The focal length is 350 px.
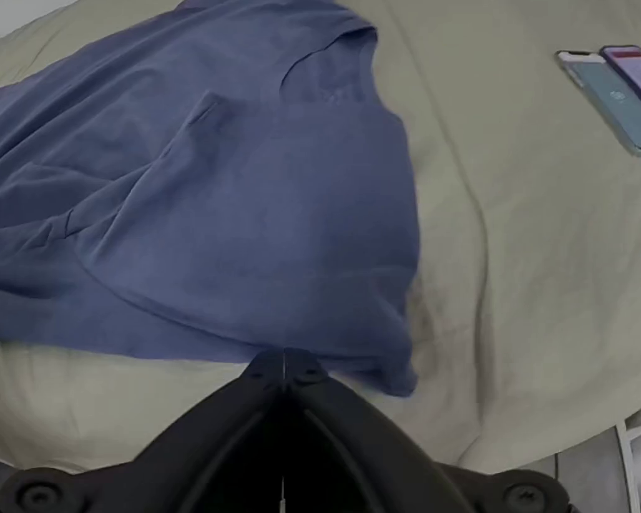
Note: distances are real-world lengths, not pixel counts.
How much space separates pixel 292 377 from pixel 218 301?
0.103m

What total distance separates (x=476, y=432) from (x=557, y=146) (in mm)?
205

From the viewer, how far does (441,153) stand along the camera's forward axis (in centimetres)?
22.7

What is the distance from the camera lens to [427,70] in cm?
27.5

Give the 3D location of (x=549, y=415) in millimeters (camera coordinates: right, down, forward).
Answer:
(112, 81, 142)

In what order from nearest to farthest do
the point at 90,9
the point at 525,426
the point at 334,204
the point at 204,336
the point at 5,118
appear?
the point at 525,426 < the point at 204,336 < the point at 334,204 < the point at 5,118 < the point at 90,9

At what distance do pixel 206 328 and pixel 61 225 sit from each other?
0.484ft

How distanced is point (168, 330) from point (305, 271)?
0.083 m

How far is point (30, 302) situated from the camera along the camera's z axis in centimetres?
19.1

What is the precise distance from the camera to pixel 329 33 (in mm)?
306

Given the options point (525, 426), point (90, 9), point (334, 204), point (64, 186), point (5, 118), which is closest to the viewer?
point (525, 426)

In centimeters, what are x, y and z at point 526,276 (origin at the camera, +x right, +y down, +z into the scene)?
(11.4, 1.4, 17.8)

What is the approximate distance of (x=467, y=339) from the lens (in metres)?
0.167

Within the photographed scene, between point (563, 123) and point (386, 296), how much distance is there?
21.1 cm

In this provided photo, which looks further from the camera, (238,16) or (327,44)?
(238,16)

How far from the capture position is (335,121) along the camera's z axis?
24.4 centimetres

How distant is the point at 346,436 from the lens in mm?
71

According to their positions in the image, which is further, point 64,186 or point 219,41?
point 219,41

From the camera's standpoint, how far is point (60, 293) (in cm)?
19.7

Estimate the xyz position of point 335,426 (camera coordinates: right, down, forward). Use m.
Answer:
(0.004, 0.038, 0.074)

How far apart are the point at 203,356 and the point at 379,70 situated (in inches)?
10.43

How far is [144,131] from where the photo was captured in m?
0.262

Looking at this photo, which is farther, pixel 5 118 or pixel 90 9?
pixel 90 9
